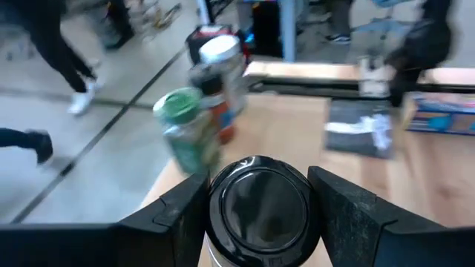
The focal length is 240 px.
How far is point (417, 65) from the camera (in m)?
0.466
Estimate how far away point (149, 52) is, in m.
2.875
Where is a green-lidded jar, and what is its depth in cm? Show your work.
Position in the image: (188, 128)
Edges: (172, 92), (207, 169)
Size in pixels = √((207 - 172)² + (169 - 92)²) = 85 px
Physical size ≈ 9.4 cm
Distance = focal length · physical size / size in pixels = 240 · 9.4 / 85 = 26.5 cm
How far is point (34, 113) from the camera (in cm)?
224.9
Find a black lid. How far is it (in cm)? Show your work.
Position in the image: (205, 74)
Edges: (190, 80), (222, 80)
Size in pixels = 222 - 190 = 32 px
Physical size ≈ 3.6 cm
Distance = focal length · physical size / size in pixels = 240 · 3.6 / 32 = 27.0 cm
